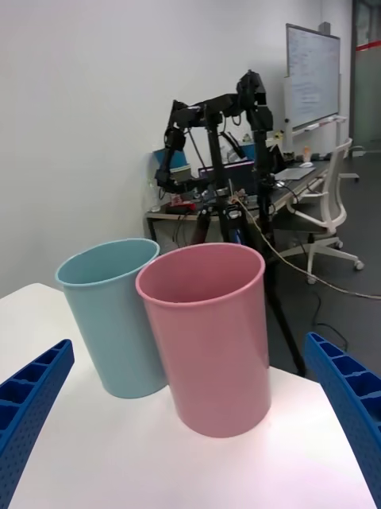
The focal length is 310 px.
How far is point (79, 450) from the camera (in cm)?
43.7
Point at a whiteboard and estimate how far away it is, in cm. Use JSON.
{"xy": [305, 75], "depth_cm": 323.2}
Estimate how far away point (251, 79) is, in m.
0.768
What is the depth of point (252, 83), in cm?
77.0
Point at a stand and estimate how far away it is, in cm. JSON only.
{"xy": [215, 119], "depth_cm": 86.7}
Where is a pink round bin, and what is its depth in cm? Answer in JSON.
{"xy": [208, 337], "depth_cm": 34.5}
